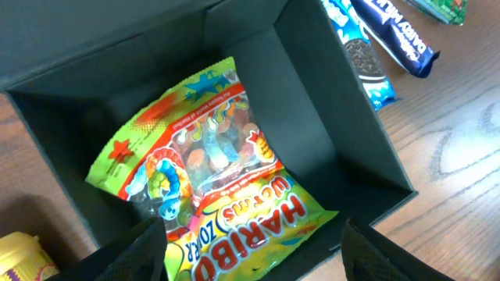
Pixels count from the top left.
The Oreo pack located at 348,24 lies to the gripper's right.
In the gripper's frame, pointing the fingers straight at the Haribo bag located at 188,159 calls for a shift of 49 mm left and 28 mm down.
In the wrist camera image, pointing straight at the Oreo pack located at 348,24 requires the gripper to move up.
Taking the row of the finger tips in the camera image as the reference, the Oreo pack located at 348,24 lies above it.
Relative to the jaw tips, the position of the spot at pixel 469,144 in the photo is higher.
